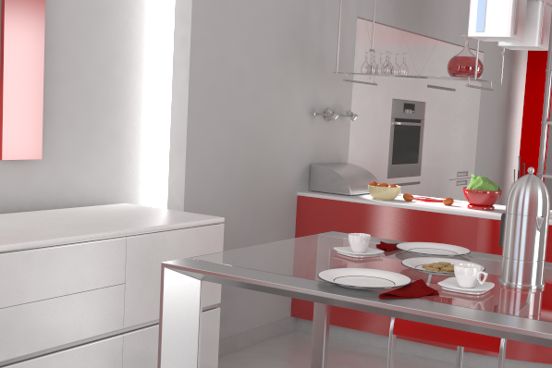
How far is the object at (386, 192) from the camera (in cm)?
499.5
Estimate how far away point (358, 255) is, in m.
2.264
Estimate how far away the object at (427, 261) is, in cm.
211.1
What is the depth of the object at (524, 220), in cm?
199.5
